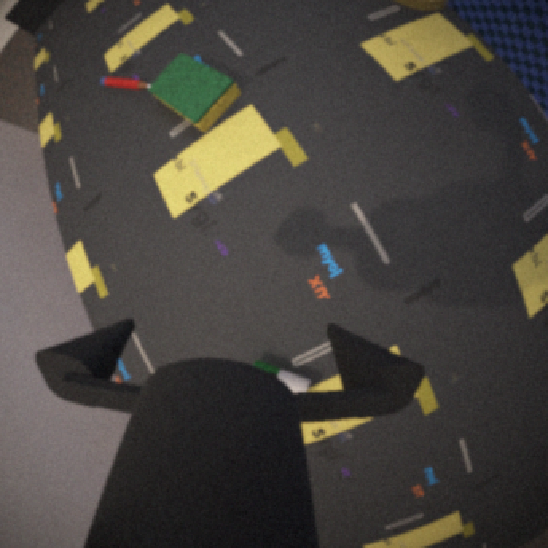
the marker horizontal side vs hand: left
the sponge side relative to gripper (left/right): left
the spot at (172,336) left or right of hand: left
